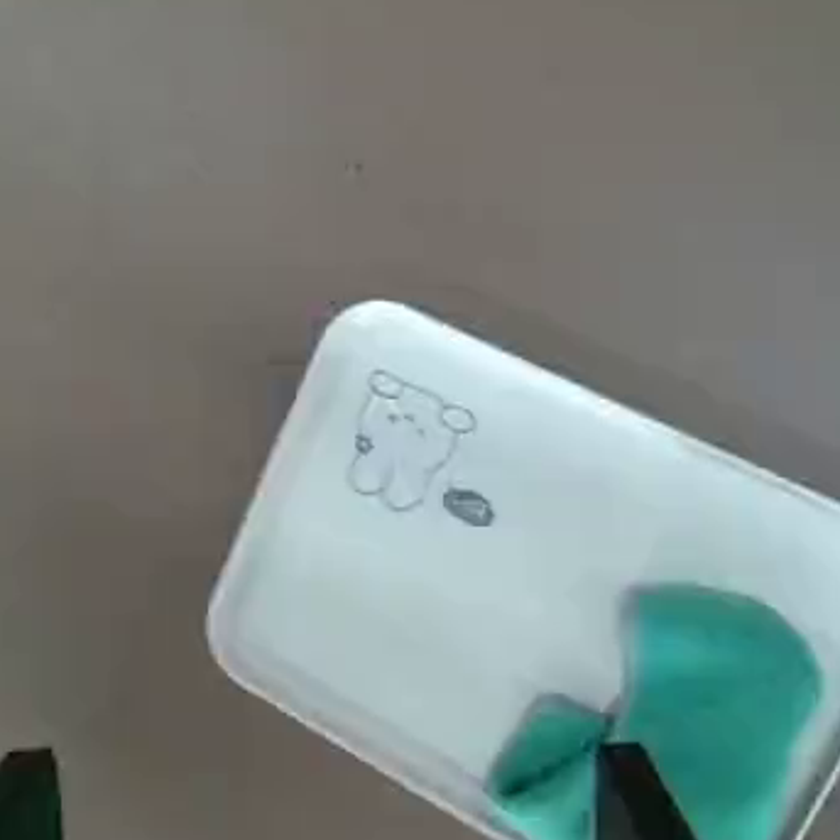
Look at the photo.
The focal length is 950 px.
Q1. How much more must the gripper move forward for its fingers to be level with the soft teal-green cloth near column 718, row 699?
A1. 248 mm.

Q2. Looking at the image, how far left or right of the fingertips is the soft teal-green cloth near column 718, row 699?
A2. Right: 152 mm.

